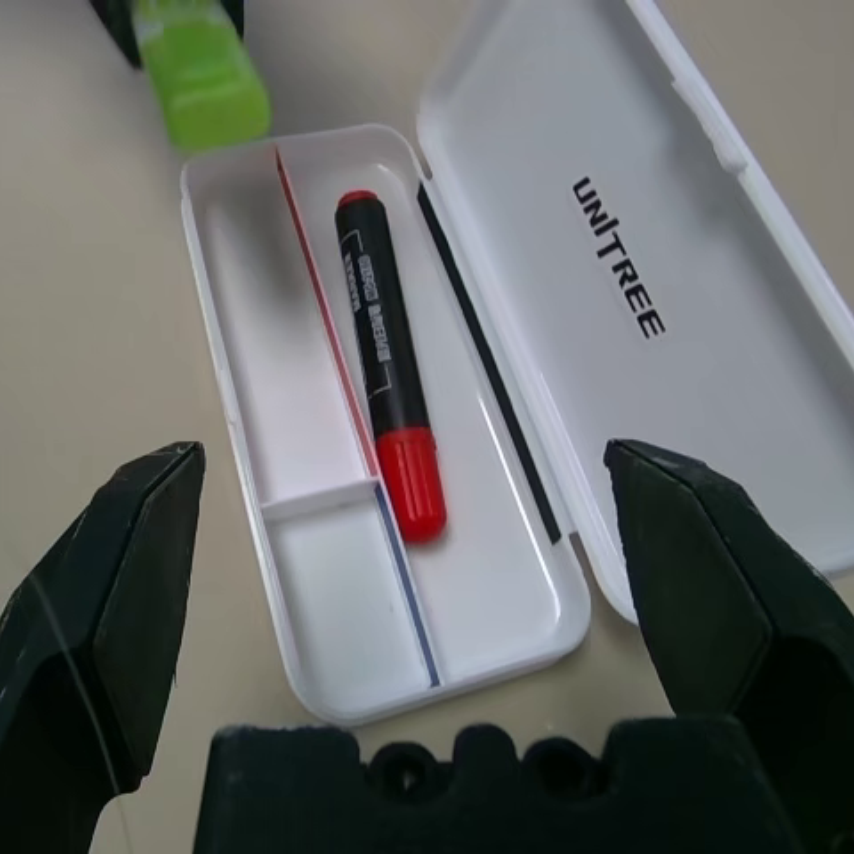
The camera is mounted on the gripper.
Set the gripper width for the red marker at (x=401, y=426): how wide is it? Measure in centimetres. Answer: 1.6 centimeters
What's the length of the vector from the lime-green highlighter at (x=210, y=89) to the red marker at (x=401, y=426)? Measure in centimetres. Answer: 10.7 centimeters
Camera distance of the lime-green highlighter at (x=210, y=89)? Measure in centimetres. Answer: 18.4 centimeters
